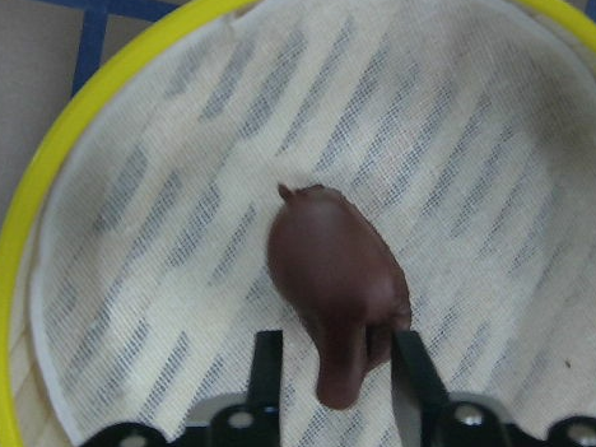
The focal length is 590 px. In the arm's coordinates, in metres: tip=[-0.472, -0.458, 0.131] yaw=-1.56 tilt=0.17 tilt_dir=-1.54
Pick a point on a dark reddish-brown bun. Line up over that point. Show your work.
Dark reddish-brown bun: at (334, 276)
Where the gripper would land: (326, 349)
Error right in the picture ≈ 0.002 m
Error up in the picture ≈ 0.022 m
Picture right, in the arm's axes = (cos(yaw), sin(yaw)) = (cos(-1.56), sin(-1.56)) = (0.011, -1.000)
Picture up, in the arm's axes = (-sin(yaw), cos(yaw)) = (1.000, 0.011)
Move = error right · picture right + error up · picture up = 0.002 · (0.011, -1.000) + 0.022 · (1.000, 0.011) = (0.022, -0.002) m
Goal = tip + move = (-0.472, -0.458) + (0.022, -0.002) = (-0.450, -0.460) m
Distance to move = √(0.022² + (-0.002)²) = 0.022 m
Lined up already (within 0.02 m)? 0.022 ≥ 0.02, so no
